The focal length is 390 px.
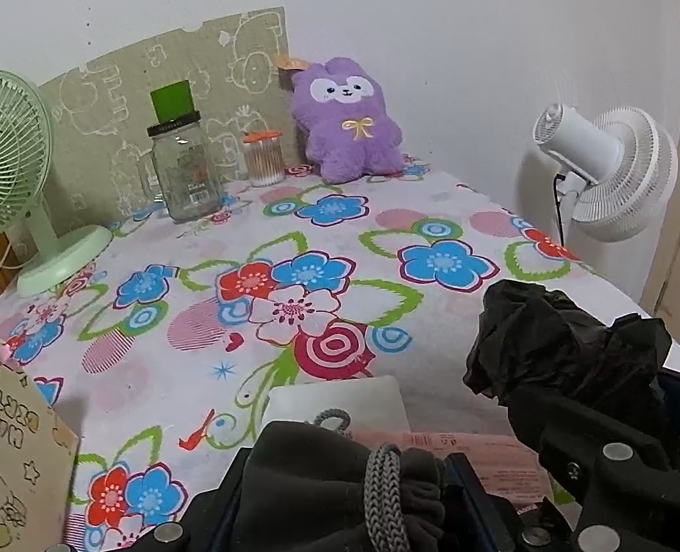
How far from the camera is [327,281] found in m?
0.315

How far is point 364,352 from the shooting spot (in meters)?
0.238

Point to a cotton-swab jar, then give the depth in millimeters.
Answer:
(263,159), 553 millimeters

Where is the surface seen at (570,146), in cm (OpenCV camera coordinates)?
(38.9, -24.4, 57.3)

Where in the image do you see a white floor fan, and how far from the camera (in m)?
[608, 172], 0.579 m

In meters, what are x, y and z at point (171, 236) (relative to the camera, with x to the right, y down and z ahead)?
(-0.211, -0.058, 0.467)

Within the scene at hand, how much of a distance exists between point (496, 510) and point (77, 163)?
0.699 metres

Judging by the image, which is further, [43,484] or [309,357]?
[309,357]

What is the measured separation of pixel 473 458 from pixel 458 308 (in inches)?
5.10

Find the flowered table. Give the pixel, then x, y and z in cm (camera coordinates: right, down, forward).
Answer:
(281,268), at (-5.1, -0.8, 34.5)

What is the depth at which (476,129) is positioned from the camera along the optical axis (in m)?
0.700

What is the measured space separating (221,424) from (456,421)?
130 mm

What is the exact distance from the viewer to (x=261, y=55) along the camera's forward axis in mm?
547

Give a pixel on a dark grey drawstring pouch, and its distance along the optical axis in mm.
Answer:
[320, 536], 71 mm

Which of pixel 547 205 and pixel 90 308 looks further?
pixel 547 205

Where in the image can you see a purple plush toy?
(348, 124)

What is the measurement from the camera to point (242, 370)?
24.1 cm

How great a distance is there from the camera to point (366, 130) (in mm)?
513

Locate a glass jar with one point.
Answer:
[182,165]

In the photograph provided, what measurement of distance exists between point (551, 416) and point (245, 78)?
0.623m

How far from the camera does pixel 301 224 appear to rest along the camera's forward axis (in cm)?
42.1

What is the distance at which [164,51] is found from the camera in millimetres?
496

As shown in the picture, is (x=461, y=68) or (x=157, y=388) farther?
(x=461, y=68)
